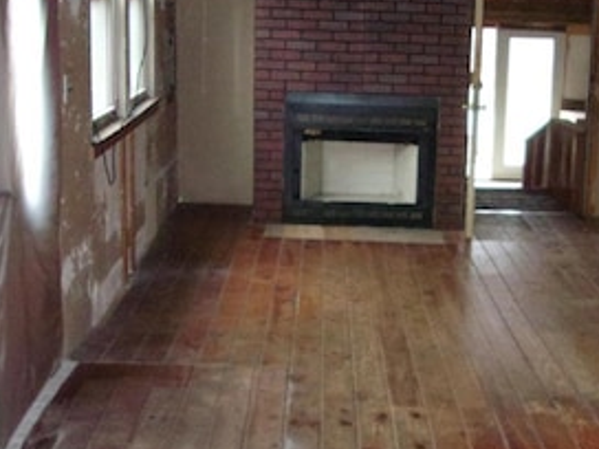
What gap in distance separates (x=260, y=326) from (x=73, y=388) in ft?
3.62

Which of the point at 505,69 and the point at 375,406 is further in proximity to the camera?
the point at 505,69

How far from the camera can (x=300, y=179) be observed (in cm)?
754

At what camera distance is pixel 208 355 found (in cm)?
478

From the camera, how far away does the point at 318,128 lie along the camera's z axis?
7474 mm

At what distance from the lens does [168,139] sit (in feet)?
25.2

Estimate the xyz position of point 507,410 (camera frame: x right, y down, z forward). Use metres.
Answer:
(0.81, 0.73, 4.11)

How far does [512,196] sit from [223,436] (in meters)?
6.57

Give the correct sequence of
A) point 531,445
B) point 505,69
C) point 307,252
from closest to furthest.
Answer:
point 531,445, point 307,252, point 505,69

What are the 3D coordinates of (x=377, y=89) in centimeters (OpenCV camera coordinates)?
(55, -95, 749)

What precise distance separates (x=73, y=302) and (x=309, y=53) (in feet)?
10.7

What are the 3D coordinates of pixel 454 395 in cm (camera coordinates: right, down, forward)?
(63, 69, 428)

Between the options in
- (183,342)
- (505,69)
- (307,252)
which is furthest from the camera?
(505,69)

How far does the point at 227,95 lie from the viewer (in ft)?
26.7

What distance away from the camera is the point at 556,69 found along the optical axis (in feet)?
51.6

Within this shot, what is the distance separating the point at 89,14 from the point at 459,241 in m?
3.19

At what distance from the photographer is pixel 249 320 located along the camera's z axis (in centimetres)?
531

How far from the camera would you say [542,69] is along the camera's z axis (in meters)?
16.8

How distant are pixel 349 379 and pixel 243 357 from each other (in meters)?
0.53

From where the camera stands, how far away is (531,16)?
1153 cm

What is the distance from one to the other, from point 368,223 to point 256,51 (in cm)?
143

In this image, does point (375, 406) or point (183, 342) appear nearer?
point (375, 406)

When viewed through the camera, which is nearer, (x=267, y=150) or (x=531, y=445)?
(x=531, y=445)
